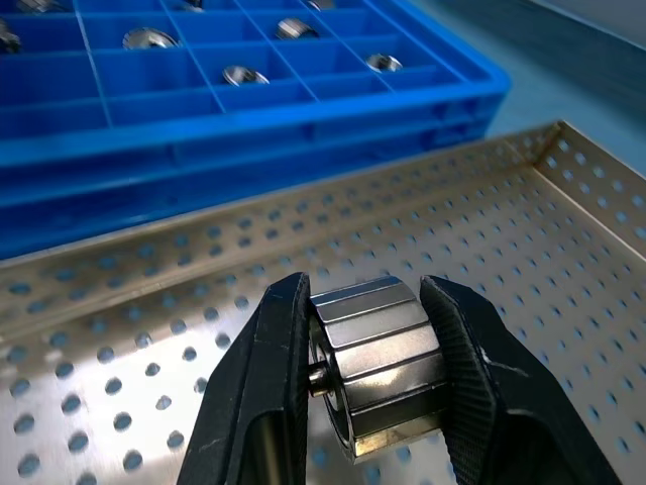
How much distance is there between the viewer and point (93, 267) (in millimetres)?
156

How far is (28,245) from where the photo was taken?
17.0 cm

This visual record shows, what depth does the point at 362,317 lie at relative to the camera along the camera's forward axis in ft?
0.266

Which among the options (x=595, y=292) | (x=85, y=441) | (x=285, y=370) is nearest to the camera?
(x=285, y=370)

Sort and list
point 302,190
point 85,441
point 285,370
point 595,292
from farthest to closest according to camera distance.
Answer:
point 595,292 > point 302,190 > point 85,441 > point 285,370

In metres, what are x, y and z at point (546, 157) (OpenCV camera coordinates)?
(0.170, -0.063, 0.293)

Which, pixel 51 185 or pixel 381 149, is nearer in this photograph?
pixel 51 185

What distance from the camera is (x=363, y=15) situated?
345 millimetres

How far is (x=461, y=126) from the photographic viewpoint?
263 millimetres

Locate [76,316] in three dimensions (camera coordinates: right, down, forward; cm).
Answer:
(-10.2, 3.2, 16.7)

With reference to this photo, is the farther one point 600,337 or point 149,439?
point 600,337

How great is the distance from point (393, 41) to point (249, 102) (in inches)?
5.89

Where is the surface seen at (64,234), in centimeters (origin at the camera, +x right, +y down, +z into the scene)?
(-11.2, -0.3, 17.4)

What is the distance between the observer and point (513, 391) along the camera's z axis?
6.0 centimetres

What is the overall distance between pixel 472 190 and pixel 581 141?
8.1 centimetres

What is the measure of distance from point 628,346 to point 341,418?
0.207 meters

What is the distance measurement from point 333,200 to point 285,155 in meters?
0.034

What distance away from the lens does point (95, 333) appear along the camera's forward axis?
166mm

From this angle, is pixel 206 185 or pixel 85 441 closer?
pixel 85 441

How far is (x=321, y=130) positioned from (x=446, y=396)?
0.524 ft

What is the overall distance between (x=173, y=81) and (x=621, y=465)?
31.5 cm

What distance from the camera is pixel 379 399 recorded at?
0.072 meters

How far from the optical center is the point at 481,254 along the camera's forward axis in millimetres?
235
